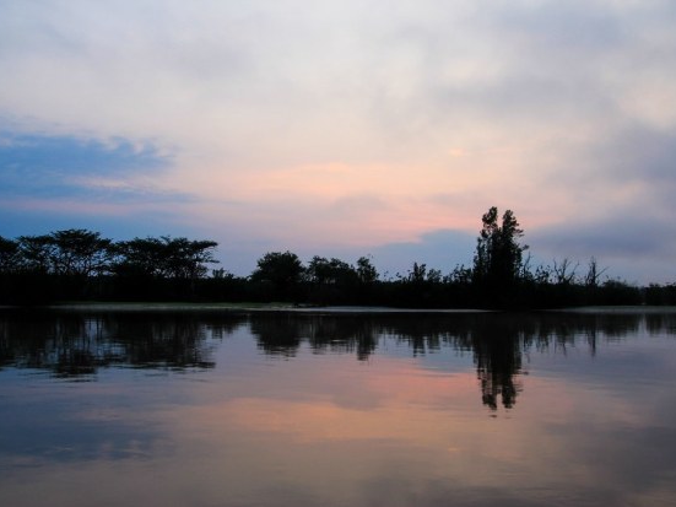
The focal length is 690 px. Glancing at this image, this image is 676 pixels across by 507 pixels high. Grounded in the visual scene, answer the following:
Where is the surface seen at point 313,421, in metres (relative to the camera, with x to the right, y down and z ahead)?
(-0.29, 1.99, 8.14)

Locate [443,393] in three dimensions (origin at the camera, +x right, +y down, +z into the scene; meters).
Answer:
(1.58, 2.09, 10.28)

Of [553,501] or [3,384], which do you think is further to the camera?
[3,384]

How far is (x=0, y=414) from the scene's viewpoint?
324 inches

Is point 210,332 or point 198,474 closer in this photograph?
point 198,474

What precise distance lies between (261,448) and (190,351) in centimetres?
1008

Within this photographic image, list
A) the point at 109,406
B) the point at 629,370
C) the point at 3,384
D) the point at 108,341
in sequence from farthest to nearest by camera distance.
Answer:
the point at 108,341 → the point at 629,370 → the point at 3,384 → the point at 109,406

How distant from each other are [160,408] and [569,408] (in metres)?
5.39

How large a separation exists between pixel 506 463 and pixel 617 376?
7.25m

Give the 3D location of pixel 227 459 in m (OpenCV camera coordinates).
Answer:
(-1.02, 1.90, 6.33)

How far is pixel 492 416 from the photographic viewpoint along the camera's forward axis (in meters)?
8.46

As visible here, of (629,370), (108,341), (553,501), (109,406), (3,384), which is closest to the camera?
(553,501)

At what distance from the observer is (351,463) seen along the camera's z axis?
247 inches

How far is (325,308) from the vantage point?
5719cm

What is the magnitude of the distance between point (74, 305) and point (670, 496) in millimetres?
59406

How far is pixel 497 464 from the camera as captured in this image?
6267mm

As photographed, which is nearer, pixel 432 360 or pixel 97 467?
pixel 97 467

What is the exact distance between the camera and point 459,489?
18.3 ft

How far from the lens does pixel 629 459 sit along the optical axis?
654 cm

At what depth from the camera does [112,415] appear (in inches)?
324

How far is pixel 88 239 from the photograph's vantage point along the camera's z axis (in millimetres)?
71227

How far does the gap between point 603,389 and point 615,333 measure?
1567 centimetres

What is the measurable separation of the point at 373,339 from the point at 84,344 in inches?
331
